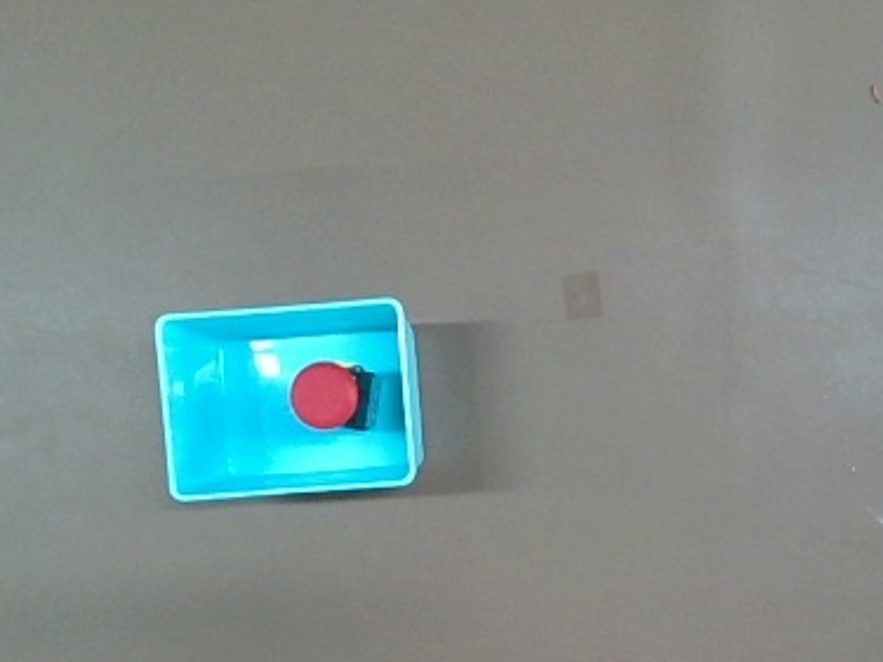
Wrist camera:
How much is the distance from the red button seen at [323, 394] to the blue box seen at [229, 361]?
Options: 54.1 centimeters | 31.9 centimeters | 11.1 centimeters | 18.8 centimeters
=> 11.1 centimeters
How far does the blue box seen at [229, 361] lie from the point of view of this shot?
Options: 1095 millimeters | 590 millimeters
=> 590 millimeters
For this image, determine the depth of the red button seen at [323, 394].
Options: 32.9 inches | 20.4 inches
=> 20.4 inches
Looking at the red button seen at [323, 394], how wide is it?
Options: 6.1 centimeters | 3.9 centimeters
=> 3.9 centimeters
